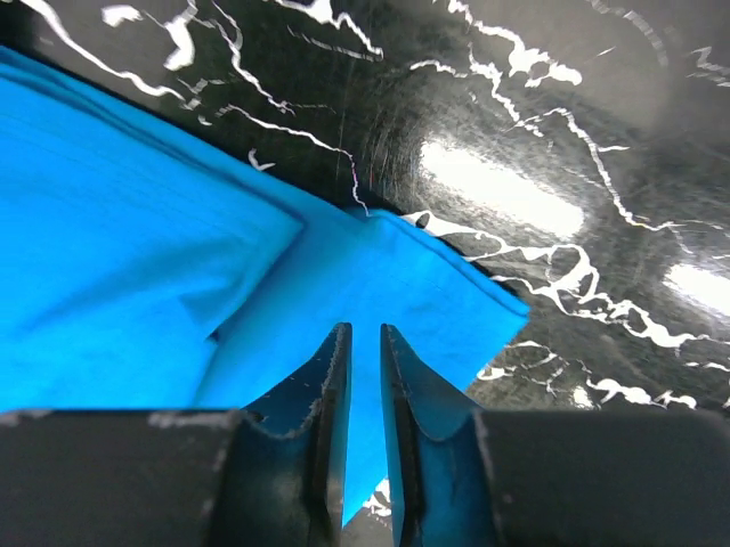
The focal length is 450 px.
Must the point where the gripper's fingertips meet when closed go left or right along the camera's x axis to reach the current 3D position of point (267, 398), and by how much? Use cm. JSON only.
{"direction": "left", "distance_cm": 1.8}

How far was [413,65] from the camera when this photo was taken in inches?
6.05

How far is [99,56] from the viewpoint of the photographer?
153 millimetres

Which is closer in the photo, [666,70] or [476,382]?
[666,70]

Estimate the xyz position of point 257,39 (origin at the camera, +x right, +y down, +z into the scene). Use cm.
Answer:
(-3.8, -8.1, 15.1)

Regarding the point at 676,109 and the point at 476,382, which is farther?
the point at 476,382

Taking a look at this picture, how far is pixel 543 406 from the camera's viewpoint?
0.22m

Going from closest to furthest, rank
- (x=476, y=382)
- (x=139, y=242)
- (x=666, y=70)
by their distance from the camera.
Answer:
(x=666, y=70)
(x=139, y=242)
(x=476, y=382)

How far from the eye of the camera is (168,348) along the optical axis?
19.9cm

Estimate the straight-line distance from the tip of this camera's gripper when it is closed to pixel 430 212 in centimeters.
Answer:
5.9

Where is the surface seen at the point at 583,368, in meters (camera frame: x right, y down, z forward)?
(0.100, 0.042, 0.208)

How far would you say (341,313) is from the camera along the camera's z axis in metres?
0.19

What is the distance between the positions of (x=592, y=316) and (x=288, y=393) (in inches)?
6.16

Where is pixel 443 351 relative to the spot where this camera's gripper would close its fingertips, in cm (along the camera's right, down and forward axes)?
(3.5, 1.3, 5.2)

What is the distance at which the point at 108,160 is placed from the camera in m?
0.16

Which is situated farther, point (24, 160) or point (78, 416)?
point (24, 160)

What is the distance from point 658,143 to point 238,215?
0.16 m

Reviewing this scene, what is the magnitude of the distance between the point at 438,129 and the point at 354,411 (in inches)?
5.37

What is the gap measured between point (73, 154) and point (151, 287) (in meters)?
0.06

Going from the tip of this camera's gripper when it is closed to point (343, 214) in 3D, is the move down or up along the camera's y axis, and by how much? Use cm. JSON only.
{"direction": "up", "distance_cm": 4.4}

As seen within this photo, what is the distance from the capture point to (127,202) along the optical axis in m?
0.17

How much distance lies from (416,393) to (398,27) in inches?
4.83

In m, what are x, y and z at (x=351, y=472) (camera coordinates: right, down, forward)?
(-0.009, 0.101, 0.231)

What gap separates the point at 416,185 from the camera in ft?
0.56

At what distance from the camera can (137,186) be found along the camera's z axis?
0.554 feet

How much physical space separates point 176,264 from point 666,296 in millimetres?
208

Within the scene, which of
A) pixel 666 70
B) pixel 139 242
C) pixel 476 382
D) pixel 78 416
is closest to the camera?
pixel 78 416
